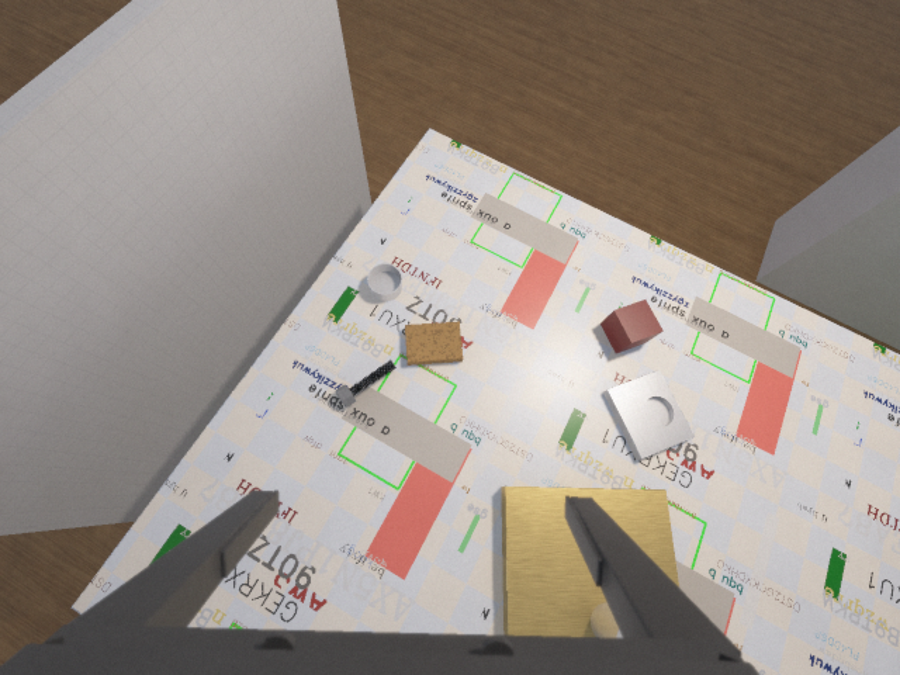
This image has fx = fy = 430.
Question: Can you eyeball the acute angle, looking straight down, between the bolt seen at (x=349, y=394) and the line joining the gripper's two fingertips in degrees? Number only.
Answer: 38

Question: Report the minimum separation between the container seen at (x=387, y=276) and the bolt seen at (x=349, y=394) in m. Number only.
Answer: 0.070

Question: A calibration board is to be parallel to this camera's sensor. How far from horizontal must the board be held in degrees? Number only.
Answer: 20

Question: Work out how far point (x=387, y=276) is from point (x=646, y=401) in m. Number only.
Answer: 0.310

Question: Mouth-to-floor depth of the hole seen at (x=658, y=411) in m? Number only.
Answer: 0.008

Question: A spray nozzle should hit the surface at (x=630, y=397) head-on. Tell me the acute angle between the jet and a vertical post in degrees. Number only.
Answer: 0

